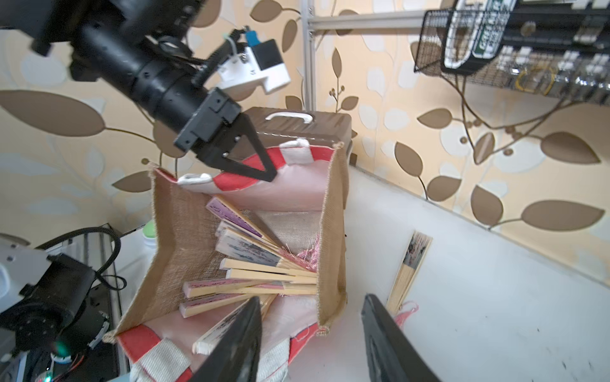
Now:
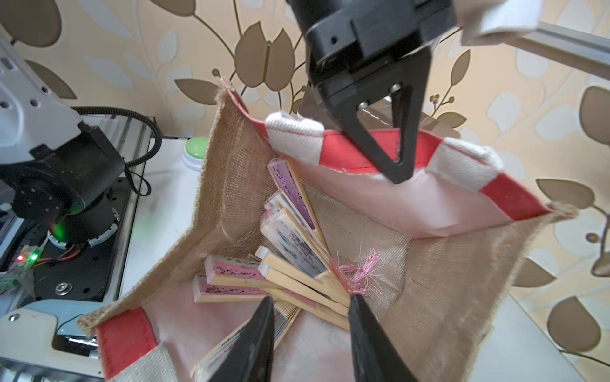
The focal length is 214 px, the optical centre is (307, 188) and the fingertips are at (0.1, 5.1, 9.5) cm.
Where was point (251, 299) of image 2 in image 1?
[228, 302]
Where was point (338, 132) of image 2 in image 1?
[223, 172]
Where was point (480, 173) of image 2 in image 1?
[305, 152]
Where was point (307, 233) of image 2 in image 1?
[255, 239]
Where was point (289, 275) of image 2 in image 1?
[249, 269]
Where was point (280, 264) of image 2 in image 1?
[239, 263]
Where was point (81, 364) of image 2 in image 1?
out of view
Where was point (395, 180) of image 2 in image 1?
[269, 180]
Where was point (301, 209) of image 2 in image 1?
[243, 226]
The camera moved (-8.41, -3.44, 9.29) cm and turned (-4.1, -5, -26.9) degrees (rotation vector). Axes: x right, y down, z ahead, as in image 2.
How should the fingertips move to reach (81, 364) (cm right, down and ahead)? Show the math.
Same point in image 1: out of view, so can't triangulate
Depth ≈ 19.6 cm
Right of the camera ≈ -20.8 cm
Down from the camera ≈ 15.1 cm
Offset = (right, down, depth) - fingertips = (-20.8, 15.1, 19.6) - (0.1, 5.1, 9.5) = (-20.9, 10.0, 10.1) cm
If I closed now, would that point be between the fingertips? no
